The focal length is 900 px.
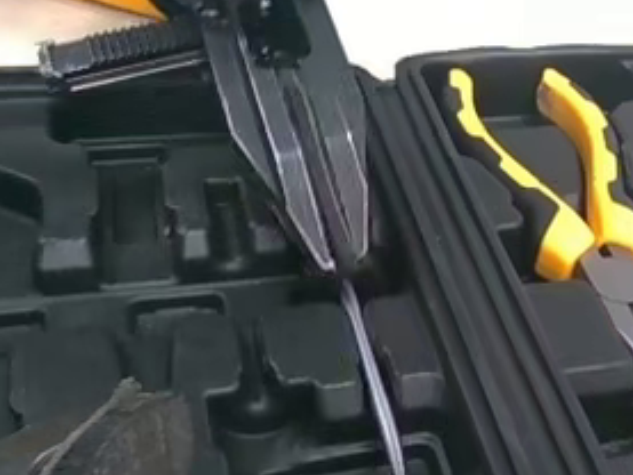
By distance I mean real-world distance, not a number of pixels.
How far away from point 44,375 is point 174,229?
0.197ft

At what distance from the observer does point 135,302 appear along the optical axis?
0.802ft

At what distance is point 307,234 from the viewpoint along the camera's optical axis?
232mm

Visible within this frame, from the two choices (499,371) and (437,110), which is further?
(437,110)

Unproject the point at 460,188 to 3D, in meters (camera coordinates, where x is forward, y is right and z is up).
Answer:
(0.258, 0.041, 0.014)

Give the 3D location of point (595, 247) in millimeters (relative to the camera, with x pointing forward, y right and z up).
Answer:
(247, 78, -3)

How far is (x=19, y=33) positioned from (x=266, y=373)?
21.2 centimetres

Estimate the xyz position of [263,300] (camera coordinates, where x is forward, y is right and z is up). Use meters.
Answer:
(0.243, -0.014, -0.017)

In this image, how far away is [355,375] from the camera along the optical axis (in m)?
0.214

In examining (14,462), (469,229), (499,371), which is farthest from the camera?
(469,229)

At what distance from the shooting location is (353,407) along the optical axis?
0.690 feet

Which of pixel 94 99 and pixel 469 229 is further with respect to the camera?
pixel 94 99

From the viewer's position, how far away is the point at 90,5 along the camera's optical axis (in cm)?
38.8

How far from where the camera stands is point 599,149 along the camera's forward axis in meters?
0.275

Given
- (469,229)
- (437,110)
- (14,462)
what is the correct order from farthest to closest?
(437,110) → (469,229) → (14,462)

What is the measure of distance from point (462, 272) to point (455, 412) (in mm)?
42

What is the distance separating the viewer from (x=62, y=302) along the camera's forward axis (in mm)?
243

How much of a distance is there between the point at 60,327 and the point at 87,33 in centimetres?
16.9

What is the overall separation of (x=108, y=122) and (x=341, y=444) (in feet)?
0.457

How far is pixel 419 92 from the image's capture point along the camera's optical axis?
29.1cm

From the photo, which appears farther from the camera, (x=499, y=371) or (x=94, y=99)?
(x=94, y=99)

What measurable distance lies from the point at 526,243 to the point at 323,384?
7.6 cm

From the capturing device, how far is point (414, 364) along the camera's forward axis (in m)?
0.216
